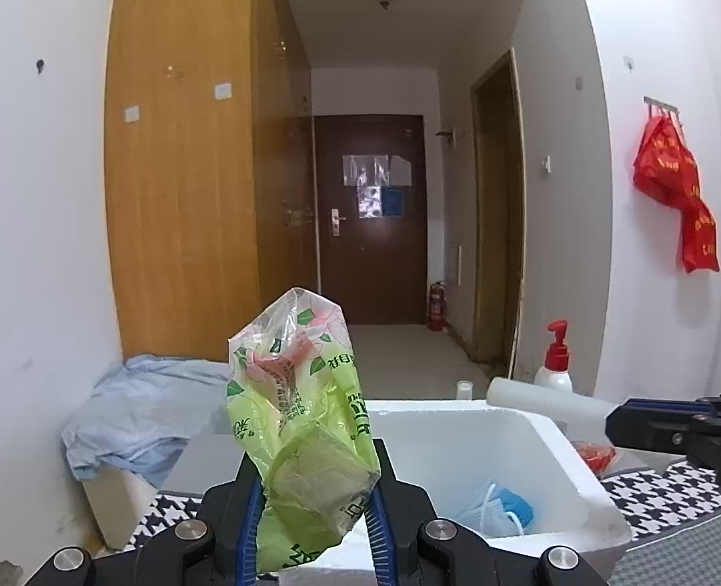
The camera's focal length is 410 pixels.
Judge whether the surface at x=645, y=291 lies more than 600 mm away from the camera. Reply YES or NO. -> YES
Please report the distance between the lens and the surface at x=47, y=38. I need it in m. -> 0.835 m from the camera.
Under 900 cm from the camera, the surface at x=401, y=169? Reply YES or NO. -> YES
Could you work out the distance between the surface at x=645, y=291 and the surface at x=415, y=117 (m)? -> I get 2.955 m.
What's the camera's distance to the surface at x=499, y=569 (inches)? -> The depth is 2.6 in.
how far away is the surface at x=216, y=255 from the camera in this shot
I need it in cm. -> Close to 137.8 cm.
